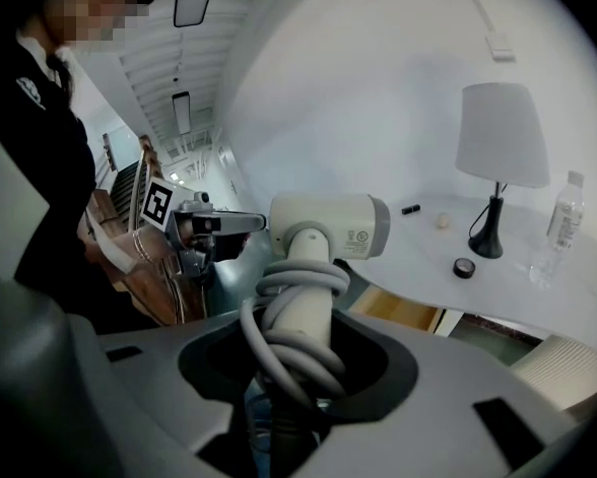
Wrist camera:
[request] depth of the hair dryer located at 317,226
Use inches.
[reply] 5.5 inches.
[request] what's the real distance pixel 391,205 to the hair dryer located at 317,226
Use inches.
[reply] 24.9 inches.
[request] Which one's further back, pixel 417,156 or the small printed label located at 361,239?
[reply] Pixel 417,156.
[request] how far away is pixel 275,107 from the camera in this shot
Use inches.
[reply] 42.8 inches.
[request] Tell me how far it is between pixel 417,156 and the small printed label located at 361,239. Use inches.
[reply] 28.4 inches.
